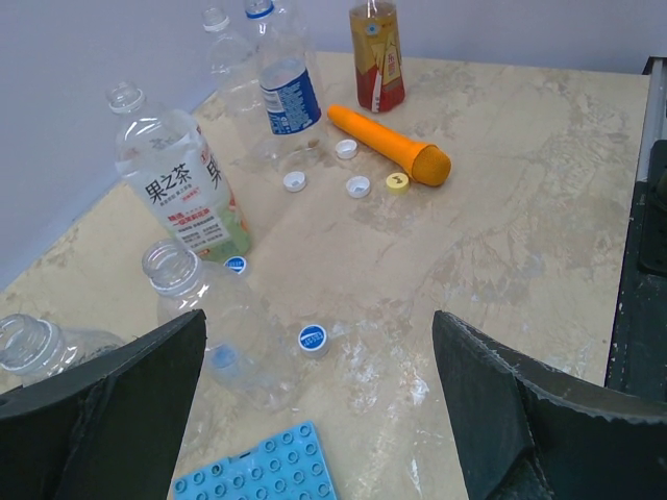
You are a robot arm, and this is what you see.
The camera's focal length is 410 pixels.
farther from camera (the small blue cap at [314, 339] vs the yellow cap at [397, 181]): the yellow cap
